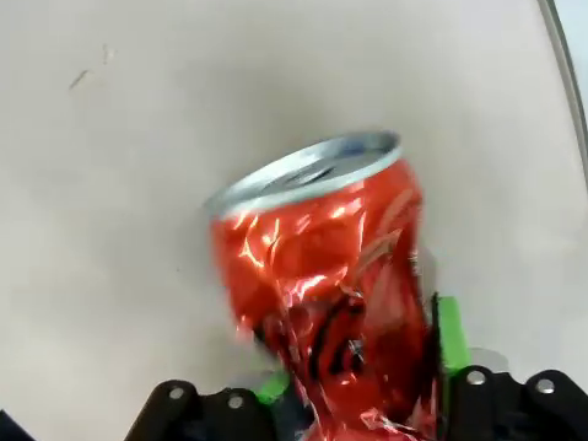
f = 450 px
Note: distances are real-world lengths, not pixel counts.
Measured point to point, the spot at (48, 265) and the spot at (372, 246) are 122mm apart.
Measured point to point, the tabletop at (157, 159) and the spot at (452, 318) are 103mm apart.
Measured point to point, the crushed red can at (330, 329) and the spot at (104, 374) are 121mm apart.
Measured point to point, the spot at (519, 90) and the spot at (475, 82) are 16mm apart.
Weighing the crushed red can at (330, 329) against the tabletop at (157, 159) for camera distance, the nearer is the crushed red can.
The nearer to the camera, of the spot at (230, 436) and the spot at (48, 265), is the spot at (230, 436).
